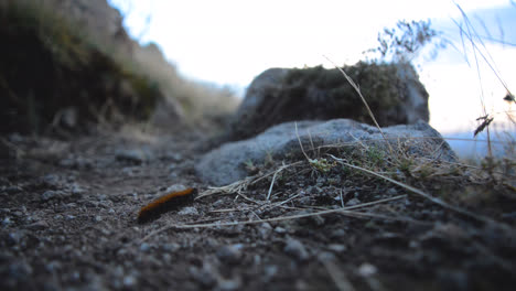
Which of these is closer to the viewer: the orange caterpillar located at (165, 204) or the dry grass blade located at (296, 217)? Answer: the dry grass blade
How wide is the dry grass blade located at (296, 217) from the gripper's point of view? Answer: 0.2 centimeters
Roughly how far is the dry grass blade located at (296, 217) from the large rock located at (316, 135) in the actual scene? Answer: 13.9 centimeters
Before I go further, how long is the dry grass blade located at (296, 217)? Answer: 22.7 centimeters
